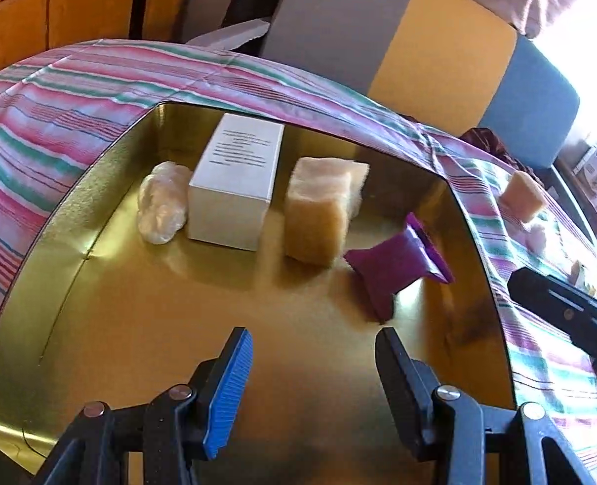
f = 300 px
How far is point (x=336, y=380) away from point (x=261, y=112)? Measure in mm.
303 millimeters

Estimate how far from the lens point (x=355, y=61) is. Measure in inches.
31.8 inches

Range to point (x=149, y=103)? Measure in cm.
30.3 centimeters

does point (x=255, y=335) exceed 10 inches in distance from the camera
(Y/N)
N

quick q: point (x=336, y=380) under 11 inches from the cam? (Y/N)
Y

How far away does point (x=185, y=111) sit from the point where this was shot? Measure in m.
0.230 meters

